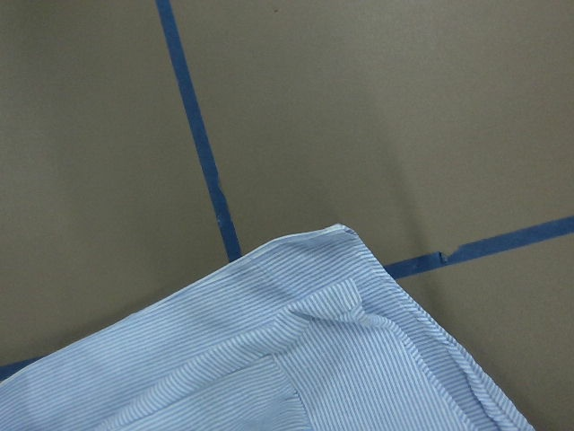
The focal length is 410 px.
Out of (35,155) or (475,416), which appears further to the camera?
(35,155)

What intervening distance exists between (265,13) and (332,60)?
0.06 meters

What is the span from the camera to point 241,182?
0.898 feet

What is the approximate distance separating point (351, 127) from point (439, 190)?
0.07 meters

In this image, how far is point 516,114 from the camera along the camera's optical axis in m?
0.25

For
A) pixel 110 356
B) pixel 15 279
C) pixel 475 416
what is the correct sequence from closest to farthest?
pixel 475 416 < pixel 110 356 < pixel 15 279

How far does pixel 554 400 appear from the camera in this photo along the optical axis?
0.775 ft

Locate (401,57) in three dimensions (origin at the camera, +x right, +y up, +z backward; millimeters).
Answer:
(71, 98, -260)

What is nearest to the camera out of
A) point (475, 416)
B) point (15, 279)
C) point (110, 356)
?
point (475, 416)

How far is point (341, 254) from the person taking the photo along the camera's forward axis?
0.796ft

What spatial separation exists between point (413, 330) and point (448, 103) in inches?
5.47

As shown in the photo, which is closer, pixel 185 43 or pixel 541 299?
pixel 541 299

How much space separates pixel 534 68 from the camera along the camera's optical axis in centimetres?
24.7

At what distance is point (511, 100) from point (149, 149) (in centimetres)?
23.4

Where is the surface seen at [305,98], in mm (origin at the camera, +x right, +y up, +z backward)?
(11, 75, -269)

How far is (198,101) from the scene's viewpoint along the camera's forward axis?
28.1 cm

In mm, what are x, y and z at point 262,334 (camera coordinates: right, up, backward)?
(-15, -71, -246)

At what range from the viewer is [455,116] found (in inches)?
9.98

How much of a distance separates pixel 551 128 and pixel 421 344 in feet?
0.49

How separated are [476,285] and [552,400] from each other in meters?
0.08

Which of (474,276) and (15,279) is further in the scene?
(15,279)

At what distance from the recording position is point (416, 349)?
240 mm

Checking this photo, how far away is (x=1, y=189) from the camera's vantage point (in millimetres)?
303
